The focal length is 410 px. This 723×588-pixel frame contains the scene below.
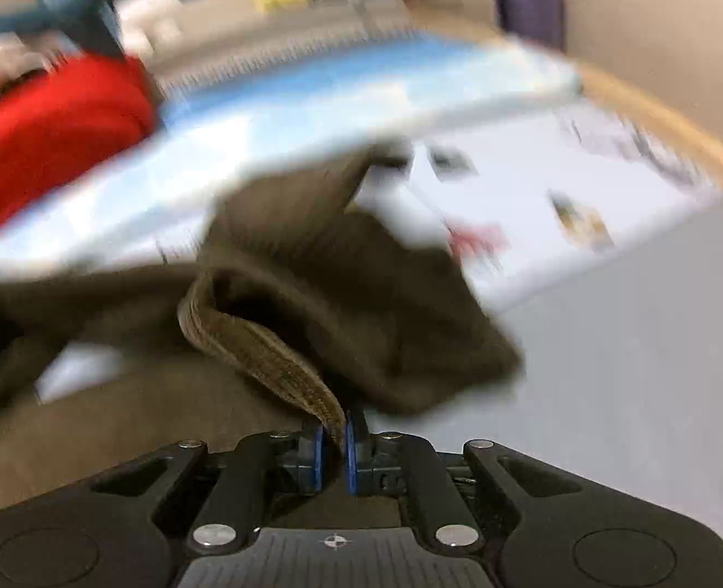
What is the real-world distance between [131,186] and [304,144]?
0.31 metres

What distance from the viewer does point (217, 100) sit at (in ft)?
2.73

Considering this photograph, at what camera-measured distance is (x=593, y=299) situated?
1.042 ft

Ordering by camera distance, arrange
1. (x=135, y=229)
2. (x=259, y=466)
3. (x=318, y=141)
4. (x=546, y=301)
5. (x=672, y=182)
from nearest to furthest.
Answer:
(x=259, y=466), (x=546, y=301), (x=672, y=182), (x=135, y=229), (x=318, y=141)

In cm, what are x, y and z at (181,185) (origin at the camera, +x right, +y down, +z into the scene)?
(-27.0, -16.8, 56.7)

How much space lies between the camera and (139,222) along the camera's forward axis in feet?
1.69

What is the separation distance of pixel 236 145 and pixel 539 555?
26.97 inches

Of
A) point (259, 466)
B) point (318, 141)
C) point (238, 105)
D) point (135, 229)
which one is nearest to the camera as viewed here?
point (259, 466)

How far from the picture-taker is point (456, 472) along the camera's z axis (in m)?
0.08

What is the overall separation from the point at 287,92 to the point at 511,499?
87.6 cm

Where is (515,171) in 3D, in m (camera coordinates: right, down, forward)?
(0.188, -0.150, 0.463)

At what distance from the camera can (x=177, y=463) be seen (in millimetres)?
74

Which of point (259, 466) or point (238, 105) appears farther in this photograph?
point (238, 105)

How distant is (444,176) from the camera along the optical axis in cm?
47.4

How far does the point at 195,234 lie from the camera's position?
1.538ft

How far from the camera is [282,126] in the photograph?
0.65 metres

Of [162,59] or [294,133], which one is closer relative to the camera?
[294,133]

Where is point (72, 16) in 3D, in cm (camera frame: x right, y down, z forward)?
(-60.8, -62.4, 57.0)

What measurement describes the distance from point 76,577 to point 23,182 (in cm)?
89.7

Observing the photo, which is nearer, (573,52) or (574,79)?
(574,79)

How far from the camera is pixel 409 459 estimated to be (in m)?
0.09

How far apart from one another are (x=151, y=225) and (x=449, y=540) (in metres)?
0.56

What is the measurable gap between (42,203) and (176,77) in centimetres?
62.3
